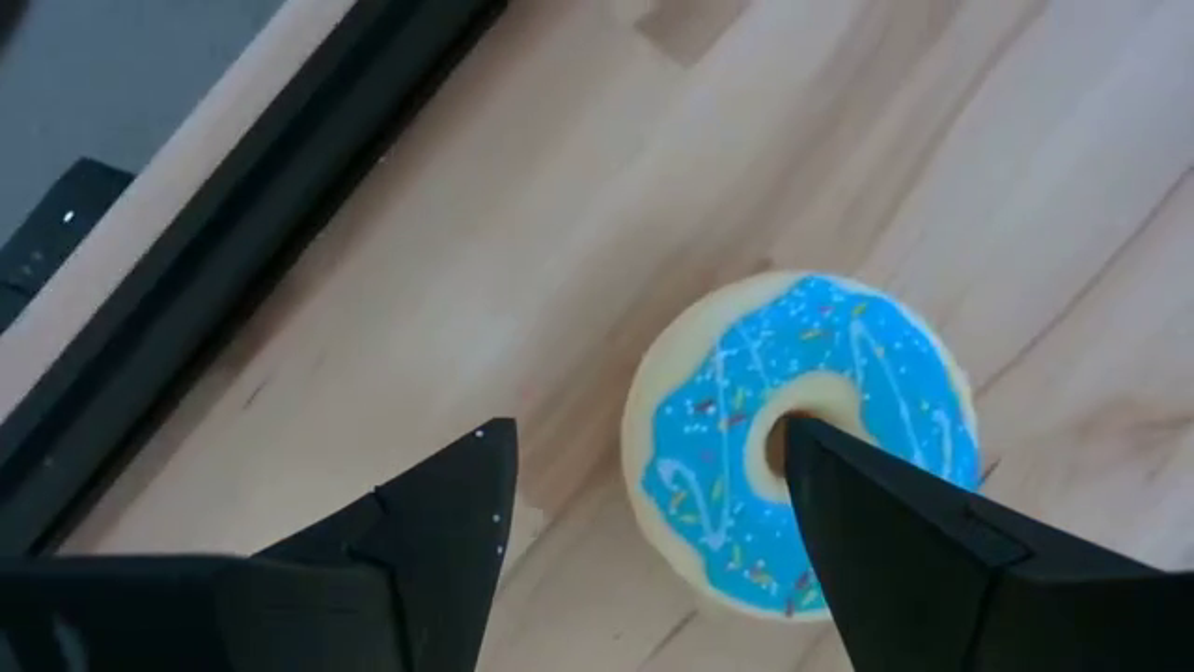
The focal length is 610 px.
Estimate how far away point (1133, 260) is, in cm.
16.2
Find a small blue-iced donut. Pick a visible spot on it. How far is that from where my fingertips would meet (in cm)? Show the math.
Where the fingertips would meet: pixel (657, 448), depth ≈ 11.0 cm
Small blue-iced donut: pixel (793, 342), depth ≈ 12.9 cm
Ahead = object depth - fingertip depth = 12.9 - 11.0 = 1.9 cm
Right of the fingertips ≈ 3.1 cm
Down from the fingertips ≈ -1.9 cm
Straight-line distance = √(ahead² + right² + down²) = √(1.9² + 3.1² + (-1.9)²) = 4.1 cm
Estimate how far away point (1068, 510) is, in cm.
16.2
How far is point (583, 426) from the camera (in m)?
0.156
